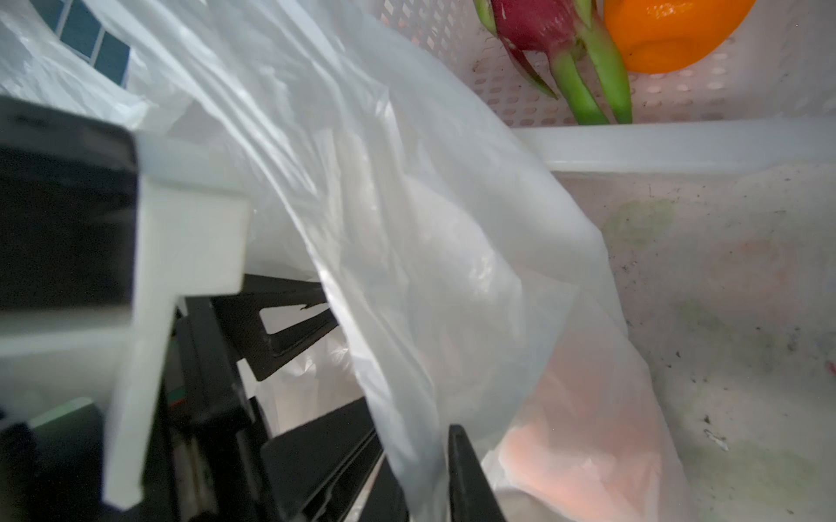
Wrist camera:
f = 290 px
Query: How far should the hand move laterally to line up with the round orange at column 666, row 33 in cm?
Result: right: 14.1
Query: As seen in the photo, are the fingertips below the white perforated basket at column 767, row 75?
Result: yes
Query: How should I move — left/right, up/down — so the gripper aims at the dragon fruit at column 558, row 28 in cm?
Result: right: 9.0, up: 13.5
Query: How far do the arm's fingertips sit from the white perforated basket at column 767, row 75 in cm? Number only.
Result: 27.3
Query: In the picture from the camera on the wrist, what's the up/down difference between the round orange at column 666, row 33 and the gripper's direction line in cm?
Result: up: 12.7
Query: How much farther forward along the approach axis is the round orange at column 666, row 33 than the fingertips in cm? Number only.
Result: 14.7
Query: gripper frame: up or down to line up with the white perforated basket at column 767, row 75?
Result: up
